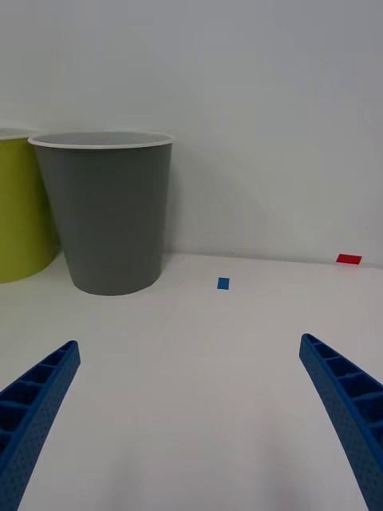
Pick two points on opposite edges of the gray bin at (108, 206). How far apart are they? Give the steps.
Real size ≈ 28.0 cm
Edge pixels: (100, 132), (100, 294)
Size in the image = 294 - 132 = 162 px
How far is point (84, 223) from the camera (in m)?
0.430
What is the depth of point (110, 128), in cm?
54.8
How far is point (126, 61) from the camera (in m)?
0.496
